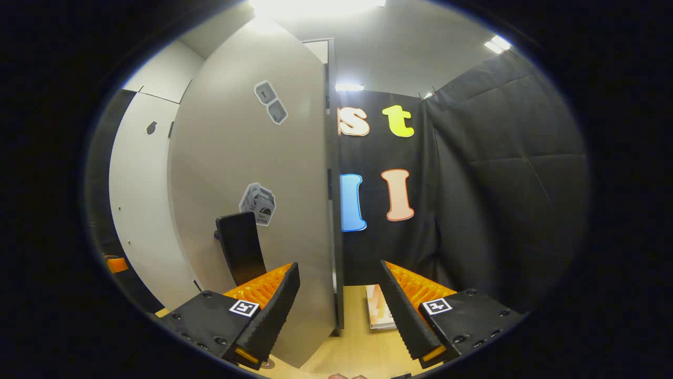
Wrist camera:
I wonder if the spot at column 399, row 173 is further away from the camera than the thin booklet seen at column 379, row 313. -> yes
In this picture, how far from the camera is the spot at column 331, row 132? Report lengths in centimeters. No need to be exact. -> 29
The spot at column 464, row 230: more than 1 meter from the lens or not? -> no
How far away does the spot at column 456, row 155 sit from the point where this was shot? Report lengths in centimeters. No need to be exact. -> 71
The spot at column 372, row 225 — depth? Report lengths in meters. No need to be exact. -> 0.84
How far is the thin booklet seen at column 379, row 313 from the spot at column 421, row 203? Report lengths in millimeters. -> 701
